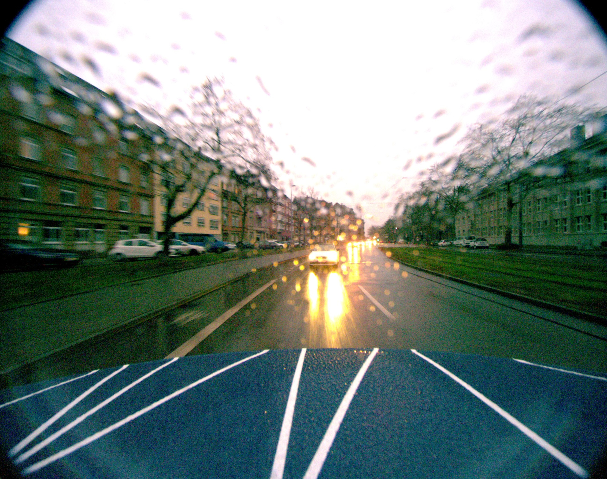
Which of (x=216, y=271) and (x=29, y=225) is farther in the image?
(x=29, y=225)

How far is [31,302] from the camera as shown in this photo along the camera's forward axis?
5512 mm

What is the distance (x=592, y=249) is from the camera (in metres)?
20.4

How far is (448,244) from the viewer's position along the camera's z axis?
4437cm

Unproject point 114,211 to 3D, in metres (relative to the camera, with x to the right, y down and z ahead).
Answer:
(-20.70, -3.26, 23.17)

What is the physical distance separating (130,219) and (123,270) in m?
19.2

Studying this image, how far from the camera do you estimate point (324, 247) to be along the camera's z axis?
13.3m

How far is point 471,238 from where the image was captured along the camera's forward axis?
34.4m

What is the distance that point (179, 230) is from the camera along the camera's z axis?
31.2 metres

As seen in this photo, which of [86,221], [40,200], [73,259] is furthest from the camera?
[86,221]

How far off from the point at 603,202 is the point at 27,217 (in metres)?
57.0

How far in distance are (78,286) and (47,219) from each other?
737 inches

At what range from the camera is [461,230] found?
61680 mm

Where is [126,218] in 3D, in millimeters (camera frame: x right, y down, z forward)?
(-20396, -2665, 24338)

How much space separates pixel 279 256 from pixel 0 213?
69.7 feet

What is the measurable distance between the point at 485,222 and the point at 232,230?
57.2 m

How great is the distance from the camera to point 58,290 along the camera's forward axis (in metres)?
6.42

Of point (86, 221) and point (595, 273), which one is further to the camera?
point (86, 221)

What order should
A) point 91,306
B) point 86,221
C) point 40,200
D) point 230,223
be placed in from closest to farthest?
point 91,306 → point 40,200 → point 86,221 → point 230,223

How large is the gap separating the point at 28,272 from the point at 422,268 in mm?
16935

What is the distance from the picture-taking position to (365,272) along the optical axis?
11.0 metres

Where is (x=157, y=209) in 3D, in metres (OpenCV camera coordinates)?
(-19.38, -4.22, 28.07)

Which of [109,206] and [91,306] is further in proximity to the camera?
[109,206]
